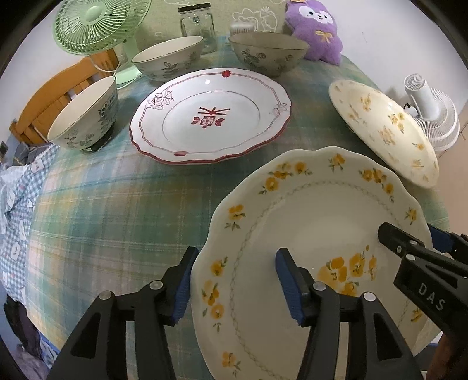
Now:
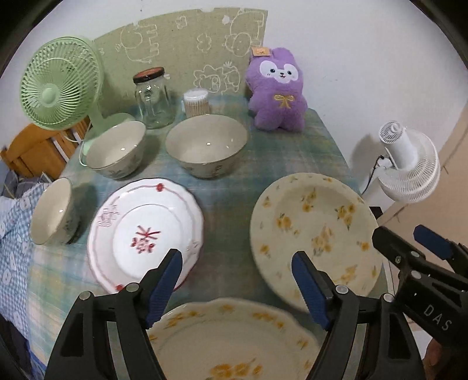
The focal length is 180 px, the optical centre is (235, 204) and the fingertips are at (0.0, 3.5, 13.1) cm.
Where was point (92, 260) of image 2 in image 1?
[138, 135]
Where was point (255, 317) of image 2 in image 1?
[365, 176]
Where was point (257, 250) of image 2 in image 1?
[345, 115]
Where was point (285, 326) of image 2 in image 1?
[394, 191]
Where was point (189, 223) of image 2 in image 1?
[267, 95]
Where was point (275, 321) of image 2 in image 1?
[384, 182]
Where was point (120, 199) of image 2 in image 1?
[176, 86]
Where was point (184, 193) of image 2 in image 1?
[257, 75]
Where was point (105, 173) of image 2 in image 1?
[157, 68]
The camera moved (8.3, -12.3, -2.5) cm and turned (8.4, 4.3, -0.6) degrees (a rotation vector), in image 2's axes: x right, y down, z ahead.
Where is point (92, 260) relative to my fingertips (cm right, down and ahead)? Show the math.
Same point in image 1: (138, 135)
Lens distortion: too large to triangulate
Depth ≈ 17.6 cm
Right of the camera ≈ -19.2 cm
Down from the camera ≈ 7.5 cm
Offset = (right, down, depth) - fingertips = (-19.2, 7.5, 17.6) - (0.0, 3.5, 13.1) = (-19.2, 4.0, 4.5) cm
Between the fingers? no
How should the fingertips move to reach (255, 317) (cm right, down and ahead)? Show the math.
Same point in image 1: (365, 176)
Lens distortion: too large to triangulate
Depth ≈ 16.2 cm
Right of the camera ≈ 2.1 cm
Down from the camera ≈ 11.9 cm
Offset = (right, down, depth) - fingertips = (2.1, 11.9, 16.2) - (0.0, 3.5, 13.1) = (2.1, 8.4, 3.1) cm
Between the fingers? no
